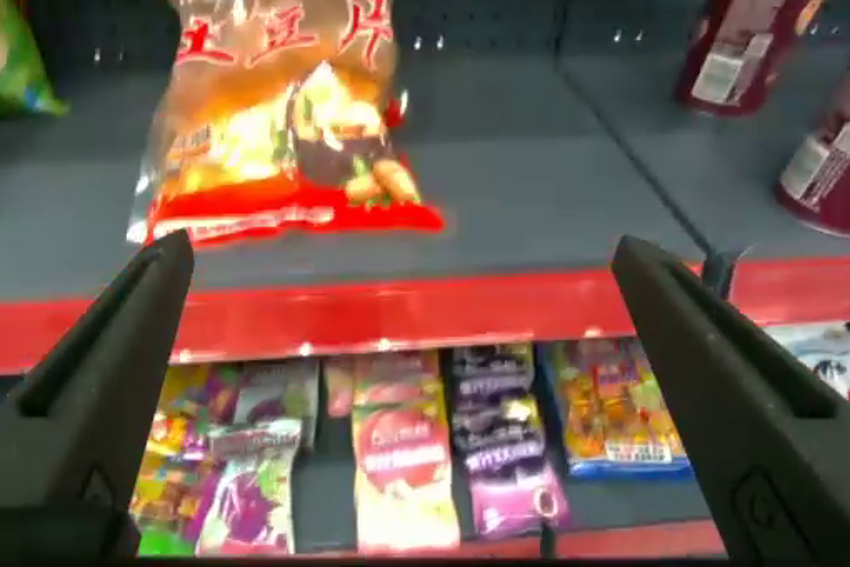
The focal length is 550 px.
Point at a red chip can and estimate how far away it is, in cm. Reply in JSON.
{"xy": [764, 0], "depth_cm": 37.0}
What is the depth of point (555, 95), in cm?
45.6
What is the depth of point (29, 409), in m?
0.079
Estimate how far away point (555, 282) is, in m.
0.303
